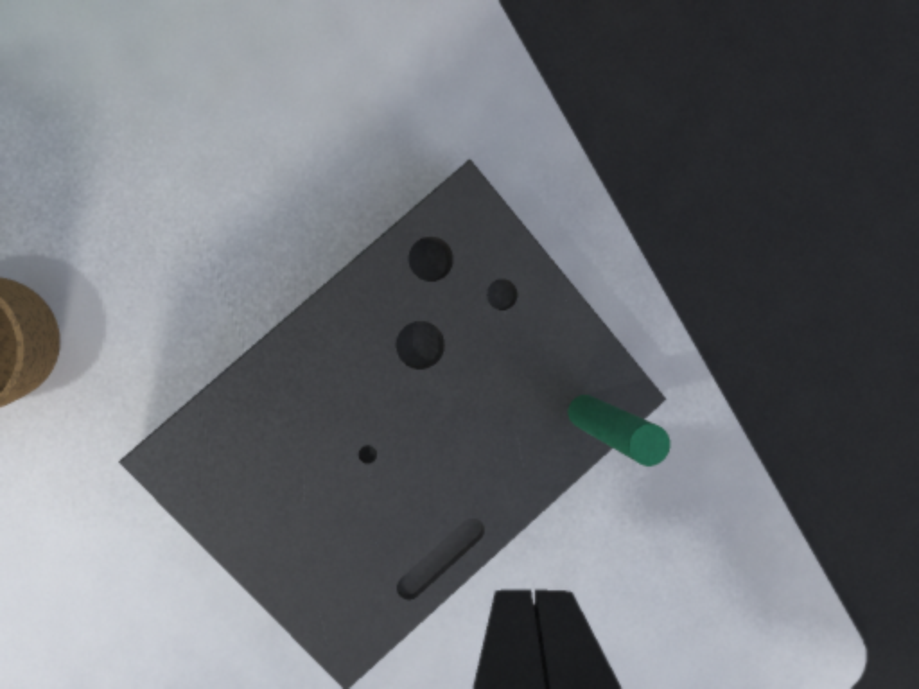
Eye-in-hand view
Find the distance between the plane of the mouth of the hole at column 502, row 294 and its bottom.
0.2 inches.
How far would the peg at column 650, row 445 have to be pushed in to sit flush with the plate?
1.6 inches.
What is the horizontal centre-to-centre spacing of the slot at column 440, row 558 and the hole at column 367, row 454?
1.2 inches.
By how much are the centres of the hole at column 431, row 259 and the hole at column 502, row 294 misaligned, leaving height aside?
0.7 inches.
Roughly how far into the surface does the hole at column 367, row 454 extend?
0.2 inches.
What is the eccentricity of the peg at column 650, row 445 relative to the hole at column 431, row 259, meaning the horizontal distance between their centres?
2.1 inches.
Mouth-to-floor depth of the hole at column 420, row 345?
0.3 inches.
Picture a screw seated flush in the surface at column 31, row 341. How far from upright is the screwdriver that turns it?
89 deg.
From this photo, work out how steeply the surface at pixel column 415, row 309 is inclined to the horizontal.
0 deg.
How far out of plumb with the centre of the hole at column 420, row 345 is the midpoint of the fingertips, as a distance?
1.5 inches.
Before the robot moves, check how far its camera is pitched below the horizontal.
80 deg.
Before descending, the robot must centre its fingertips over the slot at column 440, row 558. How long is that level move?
0.6 inches.
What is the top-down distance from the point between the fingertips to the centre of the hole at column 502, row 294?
1.9 inches.
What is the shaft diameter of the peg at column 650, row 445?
0.3 inches.
